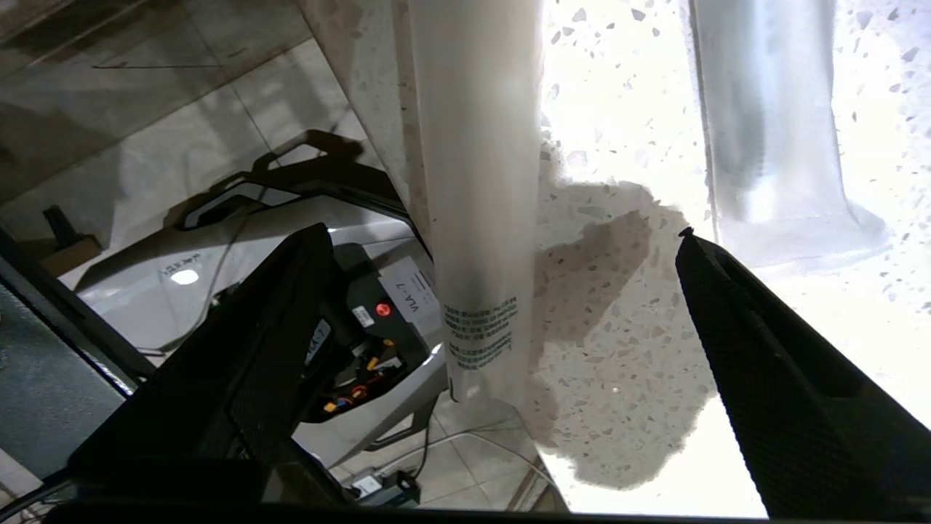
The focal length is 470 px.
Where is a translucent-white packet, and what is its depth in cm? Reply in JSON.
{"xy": [476, 35], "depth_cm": 11.0}
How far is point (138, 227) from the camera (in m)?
1.021
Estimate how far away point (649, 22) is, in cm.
11.9
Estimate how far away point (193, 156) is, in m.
0.979
